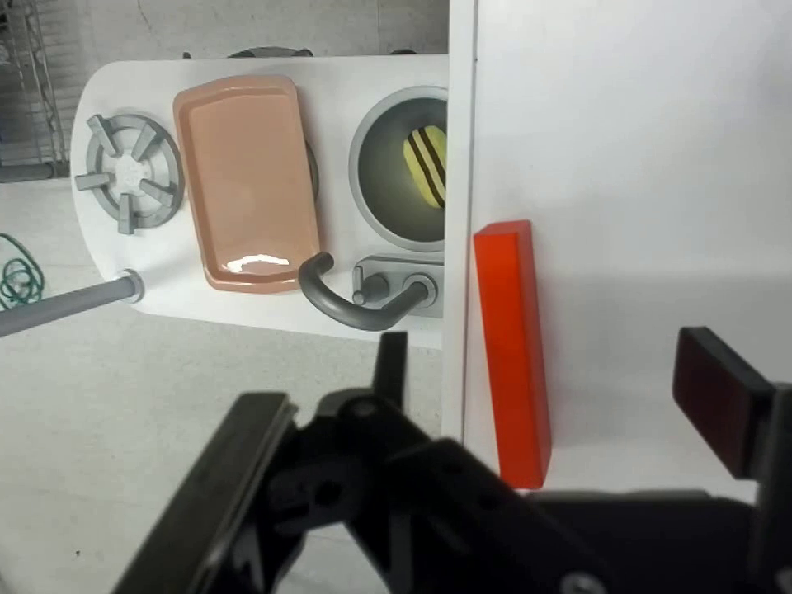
Of the two, the block at (509, 346) and the striped yellow toy at (428, 166), the farther is the striped yellow toy.
From one end to the other, the pink tray at (251, 181) is roughly 9.2 inches.
Out of the sink at (398, 223) and the curved tap at (358, 313), the one further from the camera is the sink.
The image puts the pink tray at (251, 181) at a depth of 25.9 inches.
